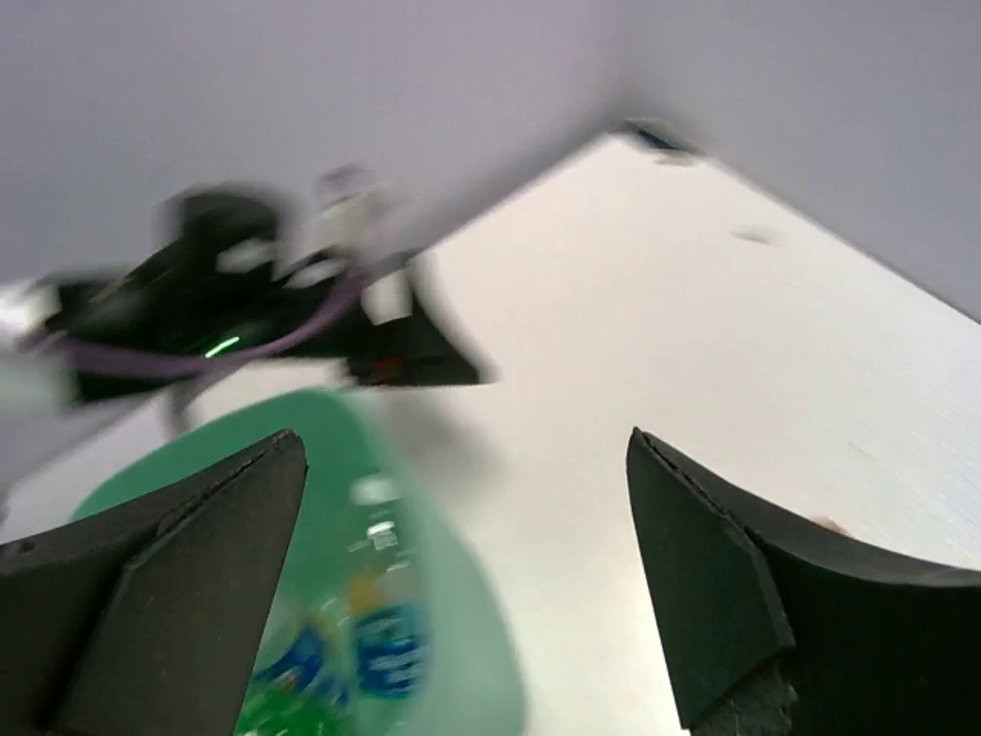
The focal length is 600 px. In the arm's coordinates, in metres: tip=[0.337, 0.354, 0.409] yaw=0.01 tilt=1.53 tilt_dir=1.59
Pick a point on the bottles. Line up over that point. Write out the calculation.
Bottles: pixel (383, 644)
Going straight down, the gripper lands at: (622, 694)
Gap right in the picture ≈ -0.152 m
Gap up in the picture ≈ 0.022 m
Picture right, in the arm's axes = (cos(yaw), sin(yaw)) = (cos(0.01), sin(0.01)) = (1.000, 0.010)
Picture up, in the arm's axes = (-sin(yaw), cos(yaw)) = (-0.010, 1.000)
Move = gap right × picture right + gap up × picture up = -0.152 × (1.000, 0.010) + 0.022 × (-0.010, 1.000) = (-0.152, 0.020) m
New position = tip + move = (0.337, 0.354) + (-0.152, 0.020) = (0.185, 0.374) m
Distance to move = √((-0.152)² + 0.020²) = 0.153 m
Lined up before moving (within 0.02 m)? 0.153 ≥ 0.02, so no
